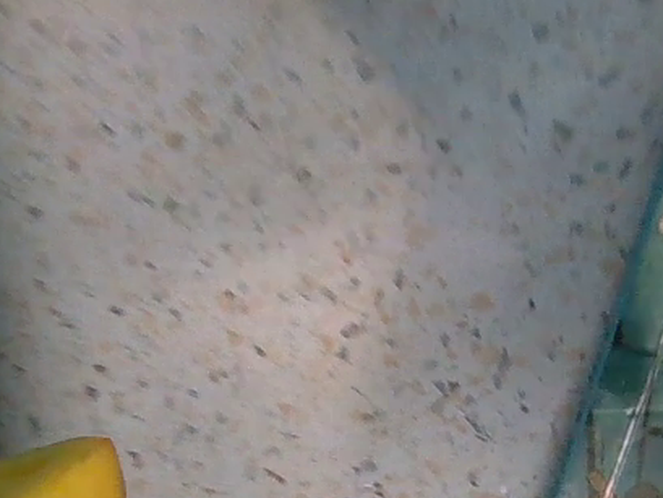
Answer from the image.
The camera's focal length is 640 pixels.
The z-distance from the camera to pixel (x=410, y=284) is 11.5cm.
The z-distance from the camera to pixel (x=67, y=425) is 15.3cm.
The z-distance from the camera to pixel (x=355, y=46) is 11.3cm.
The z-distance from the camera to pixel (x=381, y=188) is 11.4cm.
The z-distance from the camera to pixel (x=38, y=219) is 14.8cm.
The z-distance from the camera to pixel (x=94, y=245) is 14.2cm.
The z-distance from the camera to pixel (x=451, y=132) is 10.8cm.
